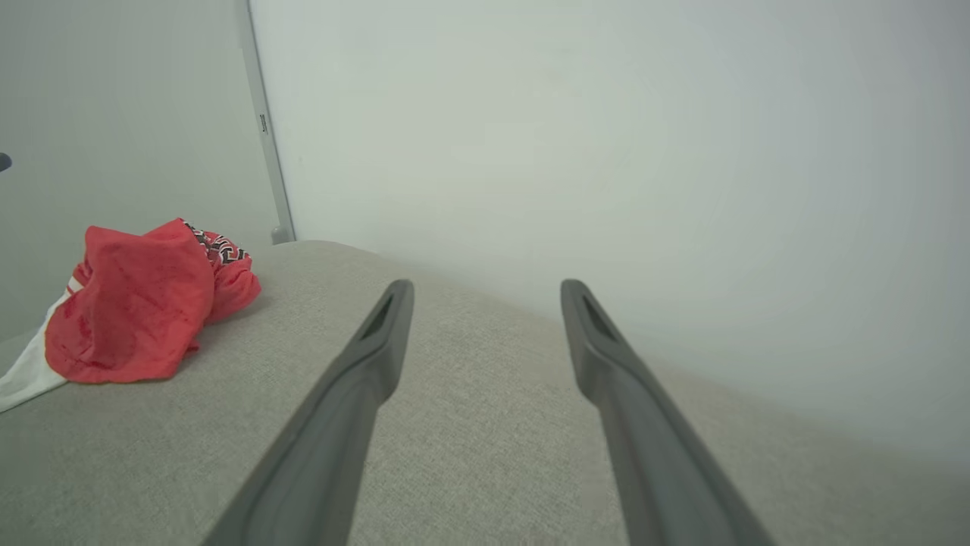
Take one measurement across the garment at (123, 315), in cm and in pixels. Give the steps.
Actual span ~ 13.4 cm
Opposite edges: (106, 228), (137, 381)
Span in pixels = sqrt((137 - 106)**2 + (381 - 228)**2) = 156 px
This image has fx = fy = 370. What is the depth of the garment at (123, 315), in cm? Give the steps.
Distance = focal length * actual span / span in pixels = 370 * 13.4 / 156 = 31.8 cm
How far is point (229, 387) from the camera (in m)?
0.291
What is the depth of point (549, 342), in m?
0.376
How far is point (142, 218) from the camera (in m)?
0.719
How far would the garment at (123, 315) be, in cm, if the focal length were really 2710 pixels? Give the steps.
Distance = focal length * actual span / span in pixels = 2710 * 13.4 / 156 = 232.8 cm
